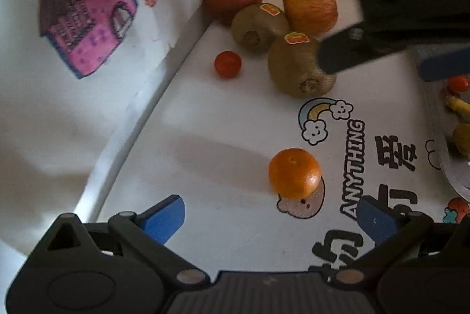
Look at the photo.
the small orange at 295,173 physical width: 0.03m
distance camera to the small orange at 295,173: 0.17m
